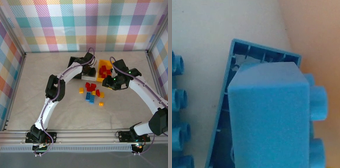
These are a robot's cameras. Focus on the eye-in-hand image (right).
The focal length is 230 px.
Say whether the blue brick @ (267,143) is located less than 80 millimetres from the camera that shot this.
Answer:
yes
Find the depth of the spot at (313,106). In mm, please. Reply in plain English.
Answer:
Along the camera's viewing axis, the spot at (313,106) is 59 millimetres out.
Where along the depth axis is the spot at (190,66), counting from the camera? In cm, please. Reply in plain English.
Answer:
The camera is separated from the spot at (190,66) by 12.0 centimetres.
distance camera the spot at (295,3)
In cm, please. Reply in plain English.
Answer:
The spot at (295,3) is at a depth of 10.4 centimetres.
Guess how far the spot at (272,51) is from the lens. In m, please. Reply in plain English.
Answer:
The spot at (272,51) lies at roughly 0.102 metres from the camera.
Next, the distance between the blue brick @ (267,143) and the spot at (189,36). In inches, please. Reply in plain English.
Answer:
The spot at (189,36) lies at a distance from the blue brick @ (267,143) of about 3.3 inches.
